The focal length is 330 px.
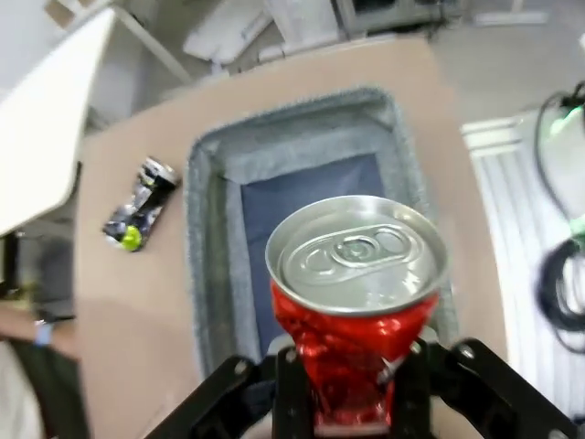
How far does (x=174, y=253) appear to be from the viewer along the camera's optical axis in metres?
0.40

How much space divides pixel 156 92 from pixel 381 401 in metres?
2.02

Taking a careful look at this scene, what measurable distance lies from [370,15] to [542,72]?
808 mm

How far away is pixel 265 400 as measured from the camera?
0.10m

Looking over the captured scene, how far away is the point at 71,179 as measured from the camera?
1.826 ft

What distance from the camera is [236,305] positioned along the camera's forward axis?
1.147 feet

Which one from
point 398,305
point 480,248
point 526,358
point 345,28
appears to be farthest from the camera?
point 345,28

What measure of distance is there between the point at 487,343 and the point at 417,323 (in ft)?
0.89

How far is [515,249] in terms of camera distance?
0.41 meters

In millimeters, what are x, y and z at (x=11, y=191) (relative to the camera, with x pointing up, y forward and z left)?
(86, 643, 740)

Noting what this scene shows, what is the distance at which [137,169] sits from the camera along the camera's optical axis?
1.505 ft

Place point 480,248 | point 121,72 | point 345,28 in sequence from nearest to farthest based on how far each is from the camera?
1. point 480,248
2. point 345,28
3. point 121,72

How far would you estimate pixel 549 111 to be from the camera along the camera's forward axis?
412 mm

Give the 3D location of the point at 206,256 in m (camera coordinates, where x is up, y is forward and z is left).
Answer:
(-0.032, 0.325, 0.087)

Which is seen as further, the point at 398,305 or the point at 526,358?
the point at 526,358

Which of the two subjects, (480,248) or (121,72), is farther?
(121,72)

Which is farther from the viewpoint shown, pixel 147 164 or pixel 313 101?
pixel 147 164

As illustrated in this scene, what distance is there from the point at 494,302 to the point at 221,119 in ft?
1.31

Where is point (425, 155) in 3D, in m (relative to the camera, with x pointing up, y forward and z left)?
(0.075, 0.339, -0.146)

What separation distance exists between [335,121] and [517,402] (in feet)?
1.04

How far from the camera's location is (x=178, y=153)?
0.44 m

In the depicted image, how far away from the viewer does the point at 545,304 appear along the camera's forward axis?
369mm

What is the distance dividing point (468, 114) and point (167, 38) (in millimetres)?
1747
